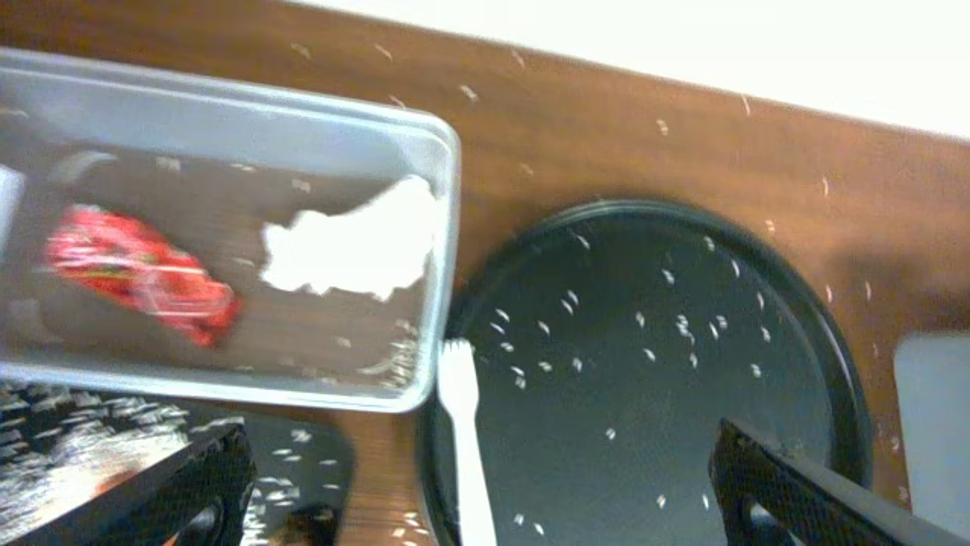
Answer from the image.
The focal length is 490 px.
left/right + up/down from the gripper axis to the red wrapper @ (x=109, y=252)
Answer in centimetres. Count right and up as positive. (-27.7, -7.1)
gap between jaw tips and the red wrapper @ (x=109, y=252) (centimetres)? 38.4
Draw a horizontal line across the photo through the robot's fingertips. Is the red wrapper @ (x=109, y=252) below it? no
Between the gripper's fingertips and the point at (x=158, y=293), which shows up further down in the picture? the gripper's fingertips
